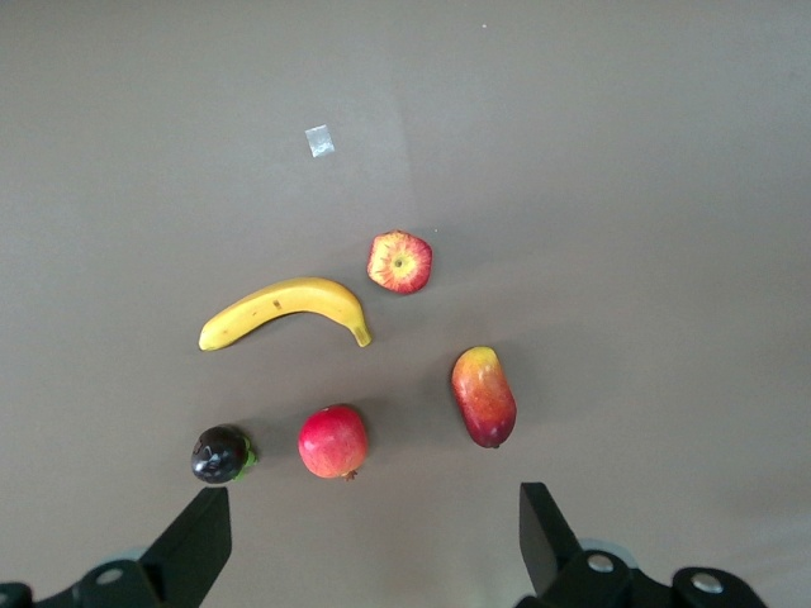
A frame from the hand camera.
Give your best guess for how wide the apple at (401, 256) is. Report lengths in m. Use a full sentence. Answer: The true width of the apple at (401, 256) is 0.06 m.
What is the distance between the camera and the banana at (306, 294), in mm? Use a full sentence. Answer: The banana at (306, 294) lies at roughly 529 mm from the camera.
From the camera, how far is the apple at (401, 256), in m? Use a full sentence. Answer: The distance from the camera to the apple at (401, 256) is 0.50 m.
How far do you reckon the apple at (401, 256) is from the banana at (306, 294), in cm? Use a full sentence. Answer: The distance separating the apple at (401, 256) and the banana at (306, 294) is roughly 11 cm.
